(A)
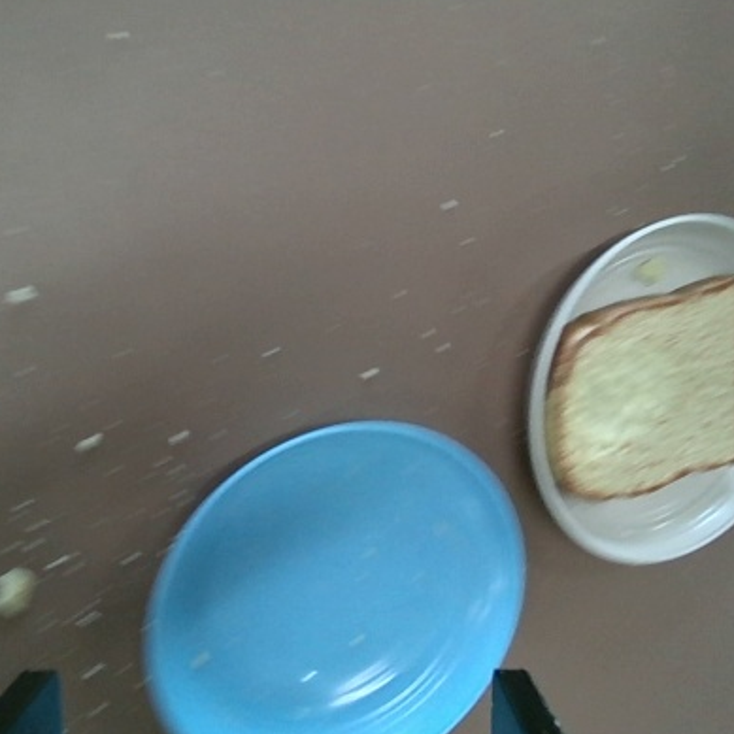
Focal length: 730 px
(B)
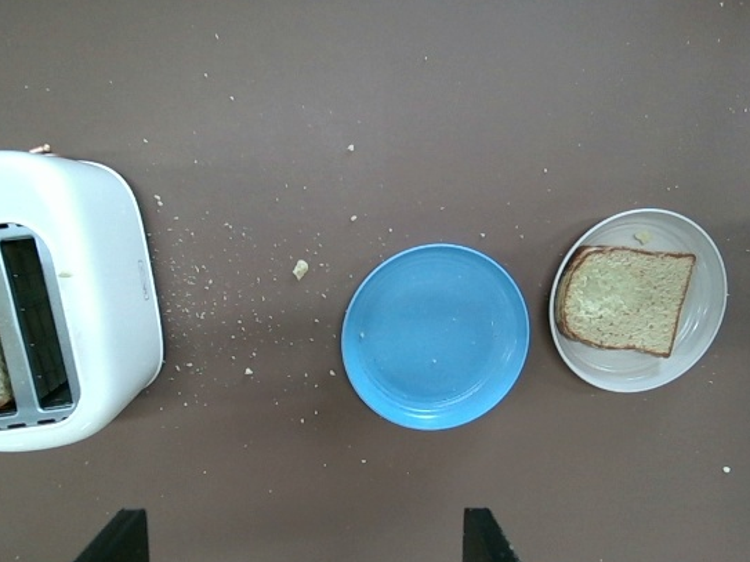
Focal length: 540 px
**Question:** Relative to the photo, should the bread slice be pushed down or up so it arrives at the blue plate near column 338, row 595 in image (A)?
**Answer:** Down.

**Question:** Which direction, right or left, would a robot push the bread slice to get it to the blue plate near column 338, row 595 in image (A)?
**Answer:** Left.

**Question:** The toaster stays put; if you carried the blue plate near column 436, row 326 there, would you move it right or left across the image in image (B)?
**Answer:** Left.

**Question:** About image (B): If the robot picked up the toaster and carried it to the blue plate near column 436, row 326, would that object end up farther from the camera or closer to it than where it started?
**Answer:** Farther.

